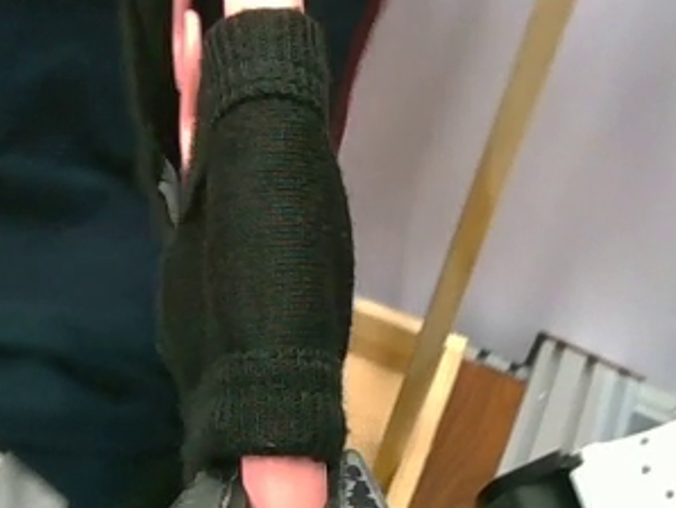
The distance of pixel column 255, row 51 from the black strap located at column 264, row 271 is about 3cm.
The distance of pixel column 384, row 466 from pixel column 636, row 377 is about 29cm.
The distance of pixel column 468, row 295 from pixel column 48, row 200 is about 47cm.
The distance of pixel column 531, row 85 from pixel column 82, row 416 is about 27cm.
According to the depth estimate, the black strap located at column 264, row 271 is 12cm from the camera.
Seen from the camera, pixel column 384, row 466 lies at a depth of 61cm.
